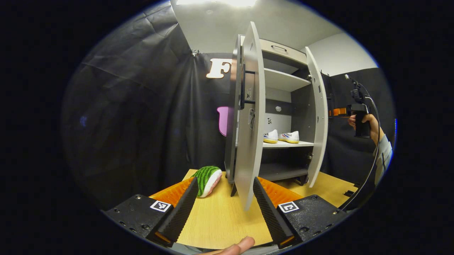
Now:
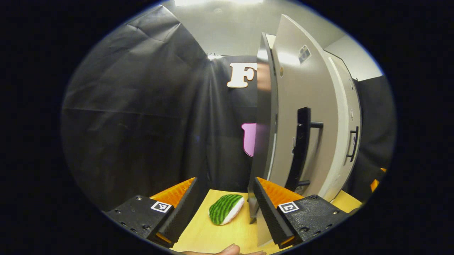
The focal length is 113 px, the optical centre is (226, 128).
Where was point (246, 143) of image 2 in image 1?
[220, 124]
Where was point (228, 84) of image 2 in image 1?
[207, 75]
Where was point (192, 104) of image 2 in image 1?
[176, 90]
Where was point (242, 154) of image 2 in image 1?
[217, 134]
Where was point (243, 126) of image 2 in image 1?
[218, 109]
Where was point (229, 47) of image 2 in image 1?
[211, 45]
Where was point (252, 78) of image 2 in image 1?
[227, 71]
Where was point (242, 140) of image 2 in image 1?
[217, 121]
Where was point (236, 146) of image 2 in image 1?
[211, 127]
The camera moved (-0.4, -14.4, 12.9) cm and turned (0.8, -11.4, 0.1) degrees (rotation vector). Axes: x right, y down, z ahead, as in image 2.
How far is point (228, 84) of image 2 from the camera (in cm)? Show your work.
Match in image 1: (207, 75)
Lens distortion: too large to triangulate
Depth ~ 82.0 cm
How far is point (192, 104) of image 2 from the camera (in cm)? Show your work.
Match in image 1: (176, 90)
Lens distortion: too large to triangulate
Depth ~ 70.0 cm
